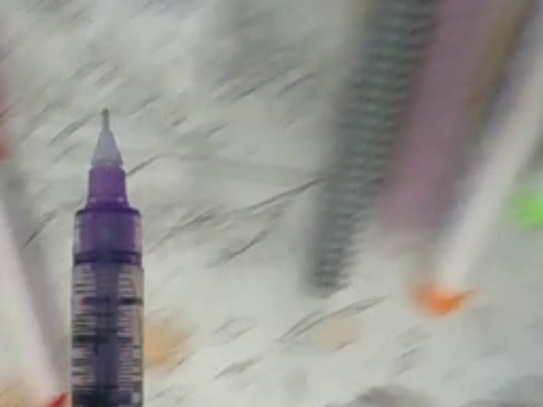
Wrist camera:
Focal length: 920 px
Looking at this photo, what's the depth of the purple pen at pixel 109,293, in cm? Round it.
Looks like 12 cm.
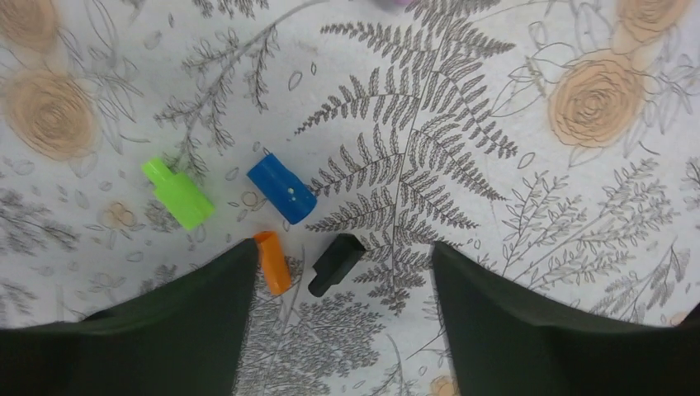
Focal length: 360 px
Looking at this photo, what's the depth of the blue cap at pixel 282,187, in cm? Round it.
Looks like 15 cm.
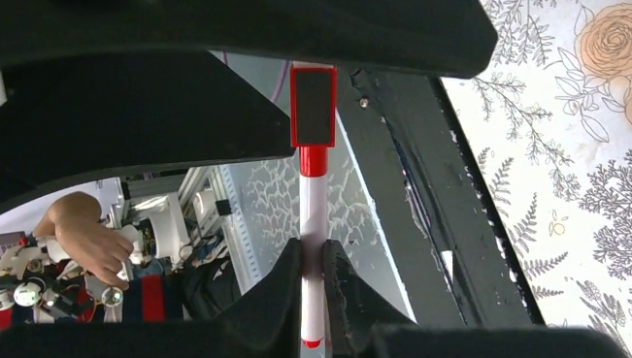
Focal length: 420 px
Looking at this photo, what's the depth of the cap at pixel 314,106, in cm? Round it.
Looks like 12 cm.
